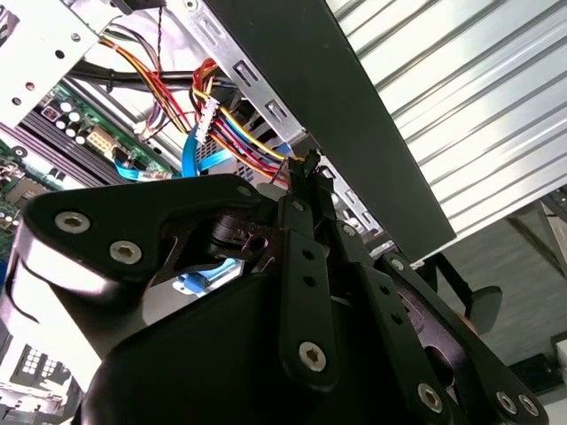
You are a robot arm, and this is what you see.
**Question:** Tell me the distance from the viewpoint to the surface at (550, 321). Use mm.
**Answer:** 2289 mm.

**Question:** Checking: how far is the surface at (398, 305) from my camera right now, in mm?
**Answer:** 89 mm.

**Question:** Looking from the camera, how much further away is the surface at (490, 243) than the surface at (29, 19), in mm?
**Answer:** 1552 mm.

**Question:** Work out how far the surface at (287, 264) is from the camera's viewpoint. Use mm.
**Answer:** 85 mm.

